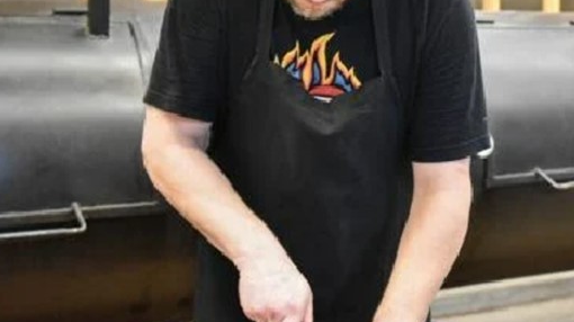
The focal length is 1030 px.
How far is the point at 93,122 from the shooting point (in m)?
2.45

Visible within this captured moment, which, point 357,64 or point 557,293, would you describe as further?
point 557,293

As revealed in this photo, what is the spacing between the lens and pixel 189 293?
8.71ft

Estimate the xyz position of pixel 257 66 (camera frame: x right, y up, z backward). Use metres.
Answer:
(-0.05, 0.15, -1.67)

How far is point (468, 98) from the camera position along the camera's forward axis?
164cm

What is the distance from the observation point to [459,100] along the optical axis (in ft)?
5.38

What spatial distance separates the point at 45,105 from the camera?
243 centimetres

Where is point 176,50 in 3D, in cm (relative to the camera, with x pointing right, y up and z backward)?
(-17, 17, -162)

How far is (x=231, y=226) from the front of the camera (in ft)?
5.14

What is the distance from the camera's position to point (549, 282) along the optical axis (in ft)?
14.9

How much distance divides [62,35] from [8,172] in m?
0.42

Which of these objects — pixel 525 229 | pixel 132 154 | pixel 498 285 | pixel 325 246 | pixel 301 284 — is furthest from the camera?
pixel 498 285

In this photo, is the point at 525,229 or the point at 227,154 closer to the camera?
the point at 227,154

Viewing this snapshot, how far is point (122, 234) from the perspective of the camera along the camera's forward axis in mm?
2493

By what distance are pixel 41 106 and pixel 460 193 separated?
45.4 inches

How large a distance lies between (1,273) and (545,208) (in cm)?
151

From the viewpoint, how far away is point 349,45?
1664mm

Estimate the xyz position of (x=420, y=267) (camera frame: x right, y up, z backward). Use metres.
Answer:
(0.21, -0.17, -1.59)

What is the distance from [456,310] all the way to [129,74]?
221 cm

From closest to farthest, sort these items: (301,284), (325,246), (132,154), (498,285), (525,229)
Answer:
(301,284)
(325,246)
(132,154)
(525,229)
(498,285)

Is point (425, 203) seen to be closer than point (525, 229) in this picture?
Yes

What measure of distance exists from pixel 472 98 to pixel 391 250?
330 mm

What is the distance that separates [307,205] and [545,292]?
3.03 m
